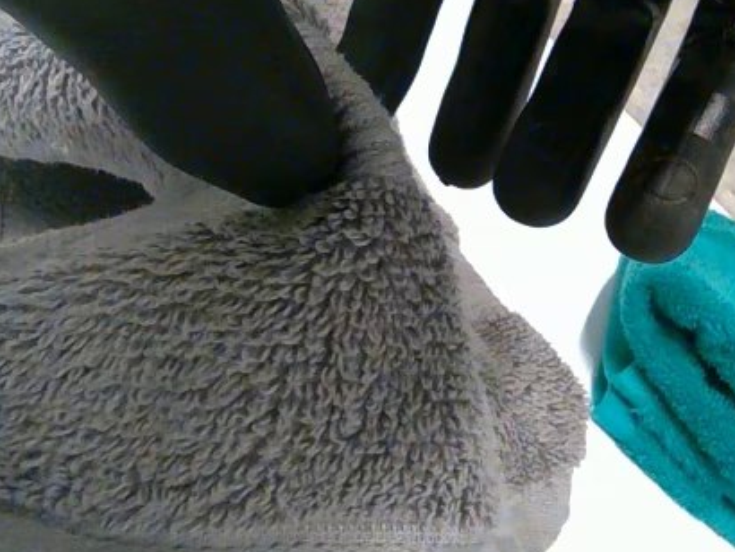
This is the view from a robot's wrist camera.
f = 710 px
**Question:** Say how much deeper the point at [570, 246] sits than the point at [651, 422]. In mm, please. Digits only.
**Answer:** 99

**Question:** Nearer to camera: the point at [651, 382], or the point at [492, 54]?
**Answer:** point at [492, 54]

**Question:** How far are the point at [492, 54] and the point at [626, 293] from each other, in mm? Digits only.
**Answer:** 181

**Question:** i need the depth for the point at [626, 293]
In mm, please. Digits only.
**Answer:** 286

**Question:** What depth would a depth sensor at the camera report for the point at [624, 17], in mm? Digits only.
**Answer:** 117

**Question:** Please report the distance between the lens and the point at [547, 242]. In mm, please. Digits only.
**Answer:** 365

